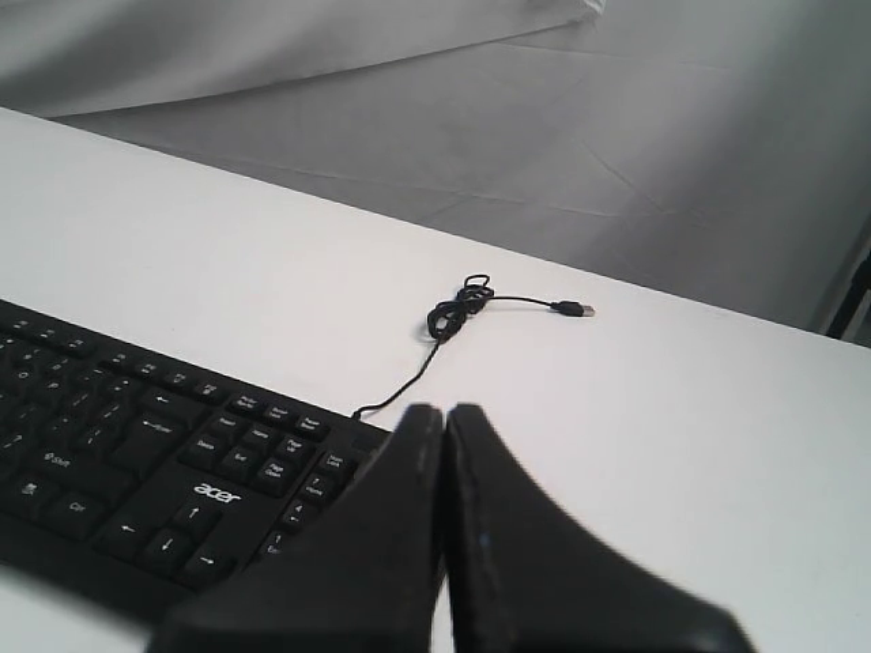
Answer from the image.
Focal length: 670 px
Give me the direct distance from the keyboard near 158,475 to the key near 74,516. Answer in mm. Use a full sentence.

The segment joining the keyboard near 158,475 and the key near 74,516 has a length of 40 mm.

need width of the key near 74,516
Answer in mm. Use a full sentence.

The true width of the key near 74,516 is 21 mm.

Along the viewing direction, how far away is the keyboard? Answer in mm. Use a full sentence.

The camera is separated from the keyboard by 324 mm.

